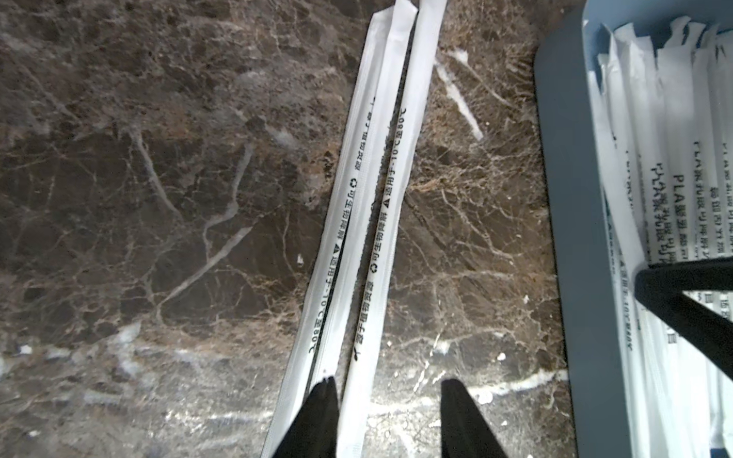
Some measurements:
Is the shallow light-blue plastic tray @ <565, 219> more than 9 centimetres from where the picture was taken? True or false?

True.

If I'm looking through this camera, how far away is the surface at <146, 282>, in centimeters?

Approximately 14.9 centimetres.

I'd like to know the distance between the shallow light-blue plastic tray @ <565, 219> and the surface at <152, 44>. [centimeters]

Approximately 20.5 centimetres.

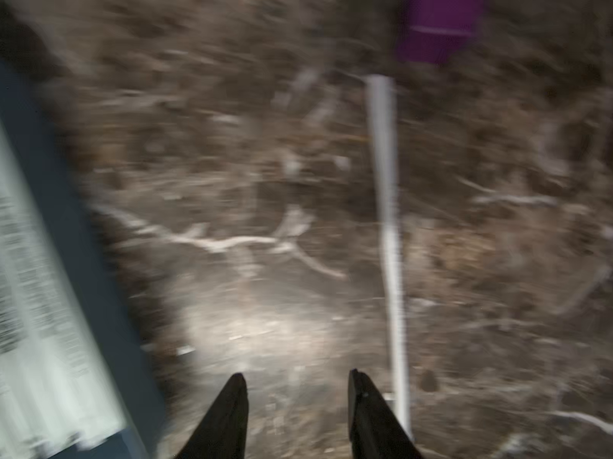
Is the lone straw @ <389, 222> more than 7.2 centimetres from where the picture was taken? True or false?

True.

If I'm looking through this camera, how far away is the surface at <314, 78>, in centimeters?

Approximately 15.5 centimetres.

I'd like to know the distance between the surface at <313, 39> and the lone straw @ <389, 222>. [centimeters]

Approximately 11.1 centimetres.

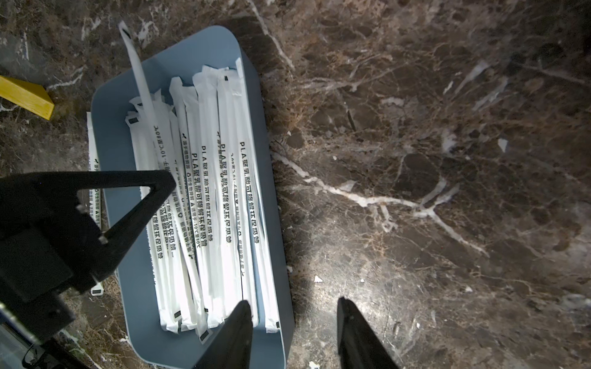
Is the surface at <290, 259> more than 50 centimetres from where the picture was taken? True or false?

False.

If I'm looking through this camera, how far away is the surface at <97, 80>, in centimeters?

Approximately 27.6 centimetres.

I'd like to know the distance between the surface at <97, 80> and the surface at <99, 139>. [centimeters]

Approximately 11.8 centimetres.

